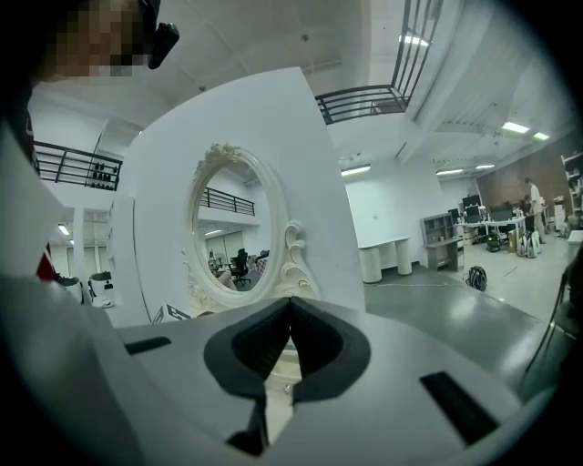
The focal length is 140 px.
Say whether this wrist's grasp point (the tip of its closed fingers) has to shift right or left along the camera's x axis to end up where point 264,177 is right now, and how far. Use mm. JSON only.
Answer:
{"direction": "left", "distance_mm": 87}

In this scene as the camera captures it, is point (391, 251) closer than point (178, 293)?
No

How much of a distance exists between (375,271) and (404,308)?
1.030 m

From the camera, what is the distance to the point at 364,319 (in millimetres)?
72

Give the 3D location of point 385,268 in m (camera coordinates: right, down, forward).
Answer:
(2.022, 0.796, 2.584)

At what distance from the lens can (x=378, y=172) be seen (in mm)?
2638

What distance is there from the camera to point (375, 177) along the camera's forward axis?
8.737ft

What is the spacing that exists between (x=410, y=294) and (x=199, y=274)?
2.542 metres

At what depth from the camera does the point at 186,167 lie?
1.936 feet

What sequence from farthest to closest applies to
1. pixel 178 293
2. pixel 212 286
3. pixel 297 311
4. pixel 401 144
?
pixel 401 144 > pixel 178 293 > pixel 212 286 > pixel 297 311

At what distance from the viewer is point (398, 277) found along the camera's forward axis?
2207 mm

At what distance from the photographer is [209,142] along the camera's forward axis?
549mm

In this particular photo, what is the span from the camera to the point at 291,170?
45.0cm

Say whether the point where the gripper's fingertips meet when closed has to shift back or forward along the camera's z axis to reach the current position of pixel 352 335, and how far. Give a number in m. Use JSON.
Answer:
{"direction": "back", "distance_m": 0.050}

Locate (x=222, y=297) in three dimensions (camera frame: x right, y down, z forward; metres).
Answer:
(-0.288, 0.270, 0.502)

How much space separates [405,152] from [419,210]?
4.205 ft

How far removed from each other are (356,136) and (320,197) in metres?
2.297

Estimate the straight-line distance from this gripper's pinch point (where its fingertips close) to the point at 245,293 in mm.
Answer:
453

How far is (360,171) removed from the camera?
2596 millimetres

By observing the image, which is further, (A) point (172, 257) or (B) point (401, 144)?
(B) point (401, 144)

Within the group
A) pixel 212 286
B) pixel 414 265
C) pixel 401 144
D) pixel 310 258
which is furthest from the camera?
pixel 414 265

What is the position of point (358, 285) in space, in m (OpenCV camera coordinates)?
(0.211, 0.170, 0.397)

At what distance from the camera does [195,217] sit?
0.603m

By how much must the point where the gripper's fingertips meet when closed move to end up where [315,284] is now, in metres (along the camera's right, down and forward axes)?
(0.080, 0.110, 0.302)

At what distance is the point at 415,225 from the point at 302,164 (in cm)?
326.9

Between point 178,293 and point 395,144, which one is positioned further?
point 395,144

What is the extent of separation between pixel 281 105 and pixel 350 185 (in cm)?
276.8
